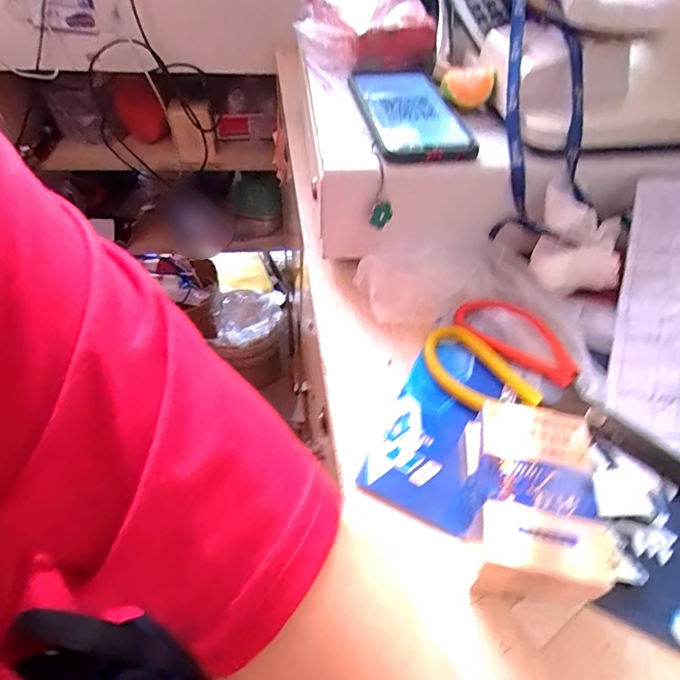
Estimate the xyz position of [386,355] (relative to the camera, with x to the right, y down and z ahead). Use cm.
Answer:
(3.4, 1.1, 34.6)

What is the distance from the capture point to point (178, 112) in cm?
85.5

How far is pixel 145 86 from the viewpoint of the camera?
0.871 m

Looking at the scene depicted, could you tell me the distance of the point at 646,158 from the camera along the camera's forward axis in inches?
14.44

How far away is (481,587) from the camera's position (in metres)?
0.236

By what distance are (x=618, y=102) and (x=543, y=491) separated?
0.335 meters

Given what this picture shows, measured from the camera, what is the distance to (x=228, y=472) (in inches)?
5.90

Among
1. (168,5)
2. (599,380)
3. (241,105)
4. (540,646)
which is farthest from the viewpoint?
(241,105)

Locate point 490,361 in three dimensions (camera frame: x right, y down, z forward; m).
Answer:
(0.108, 0.016, 0.337)

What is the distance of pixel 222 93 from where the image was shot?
908 millimetres

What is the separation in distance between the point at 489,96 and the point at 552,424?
291 millimetres

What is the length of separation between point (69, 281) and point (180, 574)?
0.319 feet

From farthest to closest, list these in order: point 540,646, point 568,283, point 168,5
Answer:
point 168,5
point 568,283
point 540,646

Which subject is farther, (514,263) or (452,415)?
(514,263)

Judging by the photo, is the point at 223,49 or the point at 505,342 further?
the point at 223,49

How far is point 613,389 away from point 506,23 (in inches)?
12.94

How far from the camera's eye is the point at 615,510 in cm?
27.1

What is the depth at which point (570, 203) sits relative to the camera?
1.159 feet

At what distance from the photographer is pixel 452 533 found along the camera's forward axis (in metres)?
0.261

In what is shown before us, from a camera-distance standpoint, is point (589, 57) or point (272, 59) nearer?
point (589, 57)

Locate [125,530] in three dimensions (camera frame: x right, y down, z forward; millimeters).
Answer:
(-63, 56, 138)

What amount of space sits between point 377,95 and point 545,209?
6.87 inches

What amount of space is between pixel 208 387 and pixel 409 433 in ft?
0.557
